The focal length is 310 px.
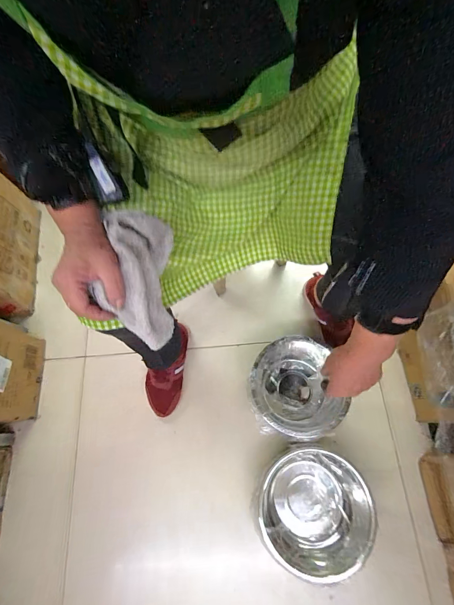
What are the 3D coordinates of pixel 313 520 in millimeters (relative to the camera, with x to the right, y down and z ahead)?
(193, 489, 689)

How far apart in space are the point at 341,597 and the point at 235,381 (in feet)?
1.69

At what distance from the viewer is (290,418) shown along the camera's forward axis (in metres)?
0.71

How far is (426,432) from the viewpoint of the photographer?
753 mm

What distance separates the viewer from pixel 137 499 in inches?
29.46

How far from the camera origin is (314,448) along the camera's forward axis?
2.106 feet

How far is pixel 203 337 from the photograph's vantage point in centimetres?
84.9

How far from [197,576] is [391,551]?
0.45 metres

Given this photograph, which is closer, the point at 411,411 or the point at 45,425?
the point at 411,411

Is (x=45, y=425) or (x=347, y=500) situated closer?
(x=347, y=500)

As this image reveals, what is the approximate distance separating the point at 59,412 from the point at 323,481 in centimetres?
73.4

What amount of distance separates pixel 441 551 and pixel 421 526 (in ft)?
0.20

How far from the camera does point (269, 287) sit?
101.4 centimetres

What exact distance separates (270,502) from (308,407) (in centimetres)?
23.2

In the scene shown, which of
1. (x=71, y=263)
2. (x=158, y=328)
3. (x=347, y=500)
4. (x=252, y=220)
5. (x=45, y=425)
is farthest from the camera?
(x=45, y=425)

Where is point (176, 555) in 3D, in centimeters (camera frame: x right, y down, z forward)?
(-11.5, 58.0, 70.5)

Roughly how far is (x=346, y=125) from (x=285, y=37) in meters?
0.20

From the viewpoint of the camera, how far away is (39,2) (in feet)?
0.68

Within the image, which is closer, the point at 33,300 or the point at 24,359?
the point at 24,359

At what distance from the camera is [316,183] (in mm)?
423

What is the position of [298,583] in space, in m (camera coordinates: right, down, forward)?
(0.157, 0.617, 0.673)

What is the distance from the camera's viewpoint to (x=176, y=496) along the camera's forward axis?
74.1 centimetres

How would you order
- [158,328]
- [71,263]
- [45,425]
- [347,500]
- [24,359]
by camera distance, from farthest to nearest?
[45,425]
[24,359]
[347,500]
[158,328]
[71,263]
